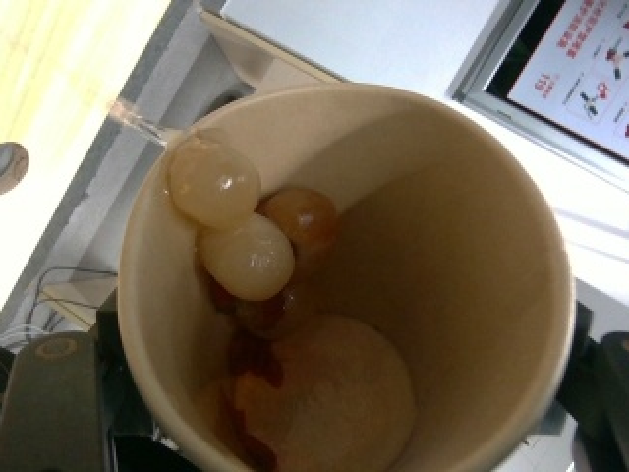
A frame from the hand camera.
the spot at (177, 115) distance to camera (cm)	168
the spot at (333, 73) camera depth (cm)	141
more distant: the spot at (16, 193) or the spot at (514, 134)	spot at (514, 134)
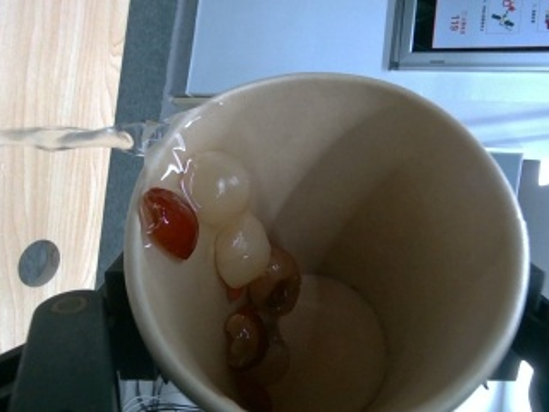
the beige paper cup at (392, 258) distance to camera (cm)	12
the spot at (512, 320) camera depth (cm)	6
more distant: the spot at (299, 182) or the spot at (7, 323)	spot at (7, 323)
